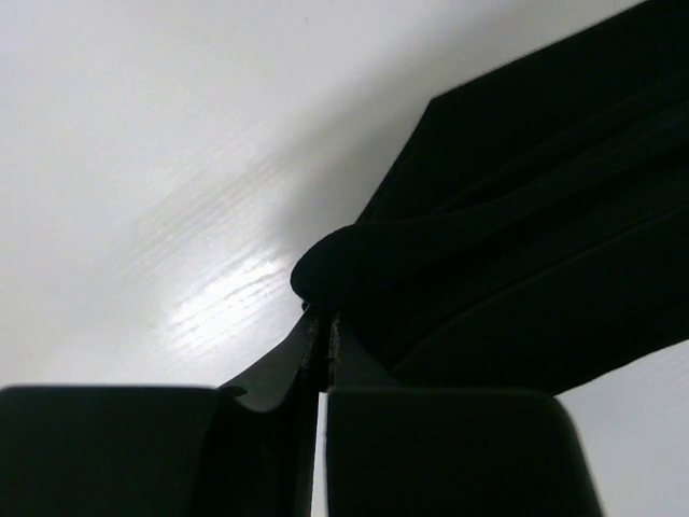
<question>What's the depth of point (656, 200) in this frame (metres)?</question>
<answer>0.229 m</answer>
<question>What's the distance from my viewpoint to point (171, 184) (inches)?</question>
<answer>9.0 in</answer>
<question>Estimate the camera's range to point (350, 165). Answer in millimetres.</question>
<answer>230 mm</answer>
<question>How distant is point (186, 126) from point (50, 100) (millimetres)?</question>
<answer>73 mm</answer>
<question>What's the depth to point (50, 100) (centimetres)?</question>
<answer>22.2 cm</answer>
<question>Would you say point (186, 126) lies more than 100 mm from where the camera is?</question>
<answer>yes</answer>
